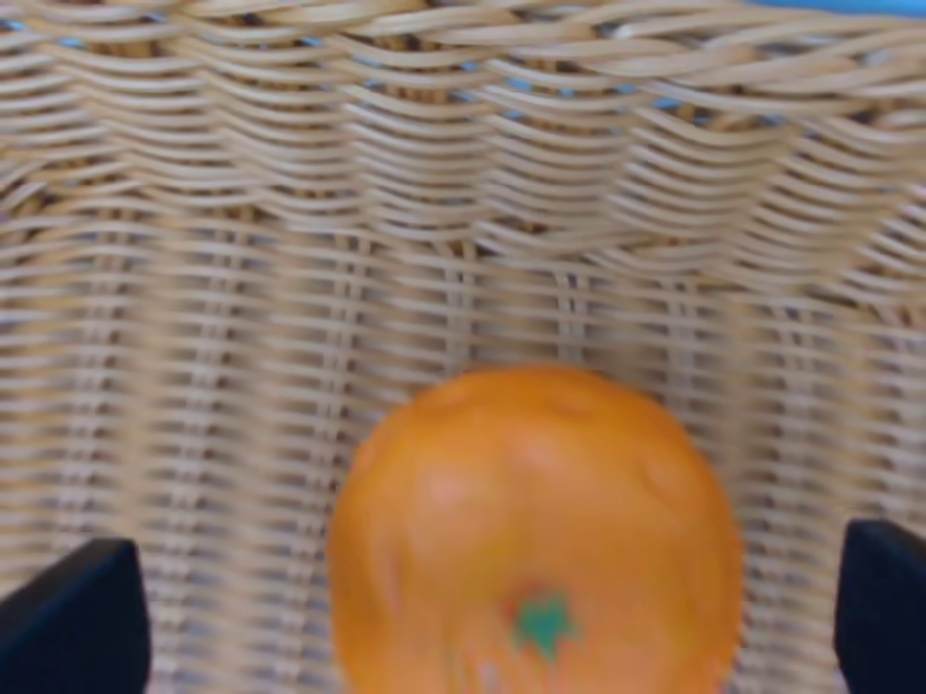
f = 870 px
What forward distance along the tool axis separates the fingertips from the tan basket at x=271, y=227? 0.084 meters
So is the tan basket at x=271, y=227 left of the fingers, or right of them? left
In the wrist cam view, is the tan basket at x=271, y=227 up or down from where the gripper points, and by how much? up 0.028 meters
